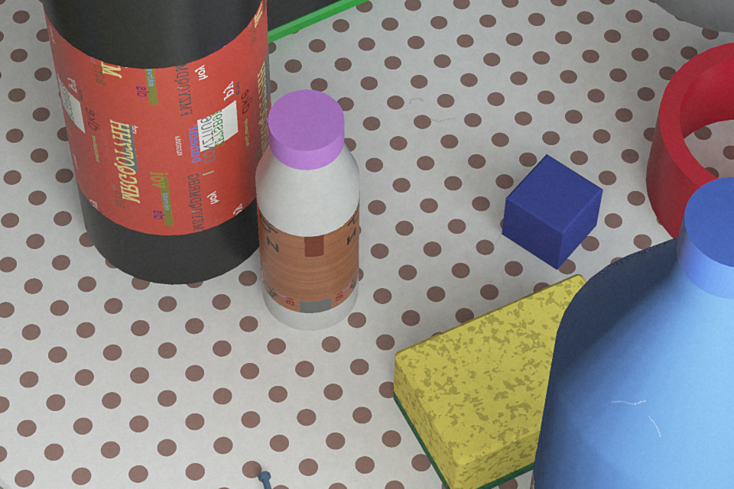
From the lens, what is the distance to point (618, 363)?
23.60 inches

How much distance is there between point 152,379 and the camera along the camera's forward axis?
889 mm

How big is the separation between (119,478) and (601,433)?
31.0 centimetres

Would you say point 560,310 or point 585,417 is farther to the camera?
point 560,310

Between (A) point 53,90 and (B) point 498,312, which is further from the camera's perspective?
(A) point 53,90

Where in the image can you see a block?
[551,212]

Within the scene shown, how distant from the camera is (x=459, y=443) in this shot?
2.727ft

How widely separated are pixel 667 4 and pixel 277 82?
193 millimetres

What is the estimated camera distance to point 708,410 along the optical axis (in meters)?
0.590

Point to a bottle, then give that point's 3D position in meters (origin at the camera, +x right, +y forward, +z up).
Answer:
(308, 213), at (-0.023, 0.828, 0.012)

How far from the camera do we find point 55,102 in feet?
3.184

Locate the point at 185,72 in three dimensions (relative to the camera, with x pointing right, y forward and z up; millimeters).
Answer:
(-70, 791, 66)

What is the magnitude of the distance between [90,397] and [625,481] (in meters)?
0.335

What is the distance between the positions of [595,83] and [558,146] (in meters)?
0.042

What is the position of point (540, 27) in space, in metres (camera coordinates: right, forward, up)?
(0.084, 0.998, 0.105)

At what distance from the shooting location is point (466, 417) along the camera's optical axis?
0.838 metres

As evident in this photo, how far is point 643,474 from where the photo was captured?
1.985 ft

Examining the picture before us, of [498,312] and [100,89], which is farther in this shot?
[498,312]

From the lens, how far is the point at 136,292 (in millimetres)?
913
